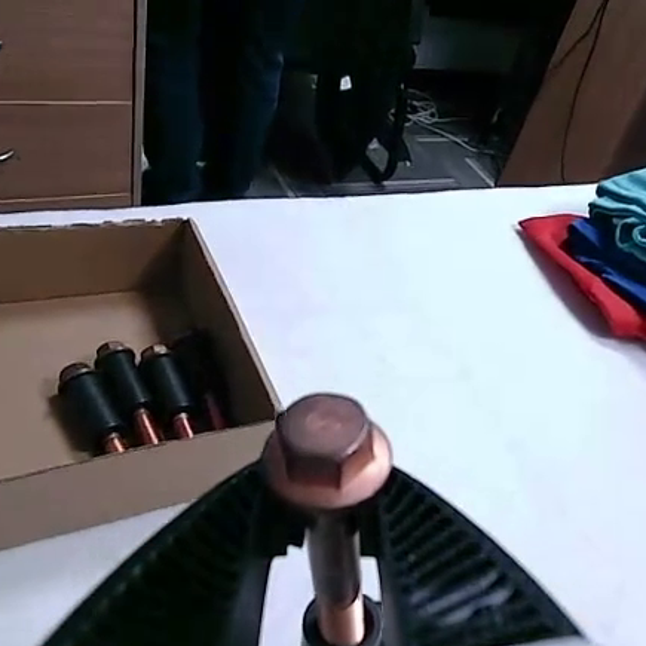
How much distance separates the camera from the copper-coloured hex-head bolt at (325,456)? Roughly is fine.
4 in

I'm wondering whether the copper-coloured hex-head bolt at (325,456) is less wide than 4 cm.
yes

